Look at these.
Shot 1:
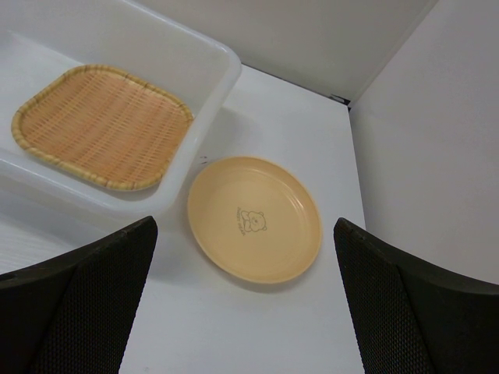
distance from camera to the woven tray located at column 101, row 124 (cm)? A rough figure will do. 42 centimeters.
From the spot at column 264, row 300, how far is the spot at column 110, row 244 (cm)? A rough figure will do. 31 centimeters.
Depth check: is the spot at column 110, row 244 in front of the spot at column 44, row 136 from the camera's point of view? Yep.
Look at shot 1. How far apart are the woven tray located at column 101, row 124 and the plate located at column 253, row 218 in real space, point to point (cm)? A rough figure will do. 25 centimeters.
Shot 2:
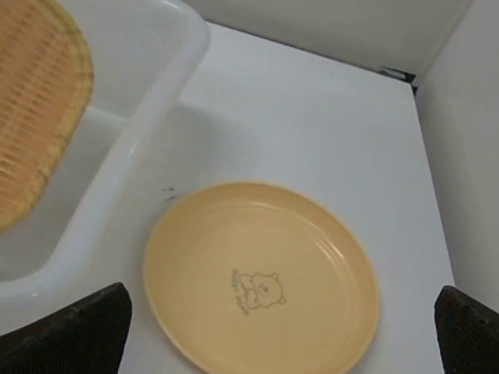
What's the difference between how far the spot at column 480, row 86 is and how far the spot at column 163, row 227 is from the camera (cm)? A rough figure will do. 18 centimeters.
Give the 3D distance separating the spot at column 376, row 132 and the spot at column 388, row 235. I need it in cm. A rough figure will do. 16 centimeters.
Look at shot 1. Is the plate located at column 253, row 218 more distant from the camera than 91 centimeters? Nope.
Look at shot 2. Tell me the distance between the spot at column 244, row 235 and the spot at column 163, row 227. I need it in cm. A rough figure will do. 7 centimeters.
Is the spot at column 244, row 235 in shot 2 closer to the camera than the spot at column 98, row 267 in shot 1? Nope.
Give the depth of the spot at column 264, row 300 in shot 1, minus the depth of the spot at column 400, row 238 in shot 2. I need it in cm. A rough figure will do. -15 centimeters.
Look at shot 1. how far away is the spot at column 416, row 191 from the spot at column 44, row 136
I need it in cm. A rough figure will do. 53 centimeters.
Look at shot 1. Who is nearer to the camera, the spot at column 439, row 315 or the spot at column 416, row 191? The spot at column 439, row 315.
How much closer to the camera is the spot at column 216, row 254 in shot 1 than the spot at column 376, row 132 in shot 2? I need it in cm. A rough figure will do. 25 centimeters.
